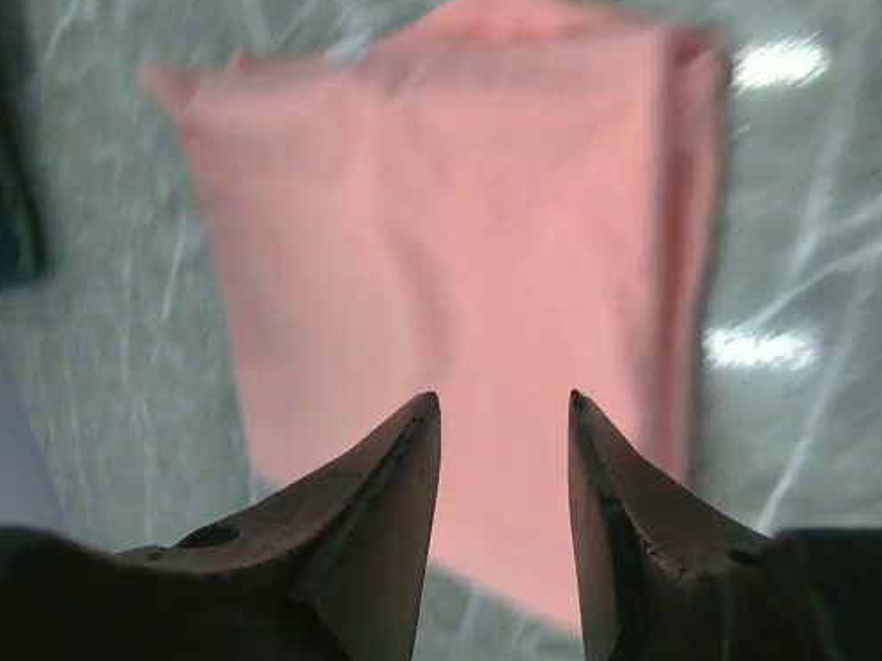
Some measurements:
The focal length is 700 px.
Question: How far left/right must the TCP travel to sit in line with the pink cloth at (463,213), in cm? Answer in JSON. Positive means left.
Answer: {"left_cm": 1.8}

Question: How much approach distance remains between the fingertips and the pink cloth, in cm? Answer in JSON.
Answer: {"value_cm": 10.6}

